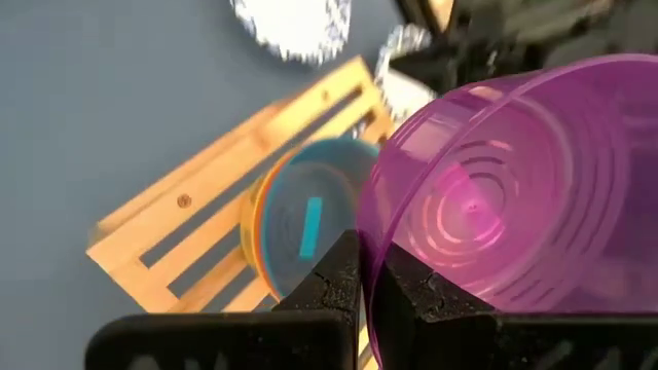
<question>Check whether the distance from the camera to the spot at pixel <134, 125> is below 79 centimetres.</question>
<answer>Yes.</answer>
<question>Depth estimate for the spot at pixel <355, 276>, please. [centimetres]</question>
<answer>7.3</answer>
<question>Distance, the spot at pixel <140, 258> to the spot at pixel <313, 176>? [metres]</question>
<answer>0.119</answer>
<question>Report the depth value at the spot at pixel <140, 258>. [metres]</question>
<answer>0.199</answer>
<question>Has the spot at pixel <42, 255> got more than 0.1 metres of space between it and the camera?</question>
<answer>Yes.</answer>
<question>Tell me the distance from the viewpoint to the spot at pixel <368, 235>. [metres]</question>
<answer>0.095</answer>
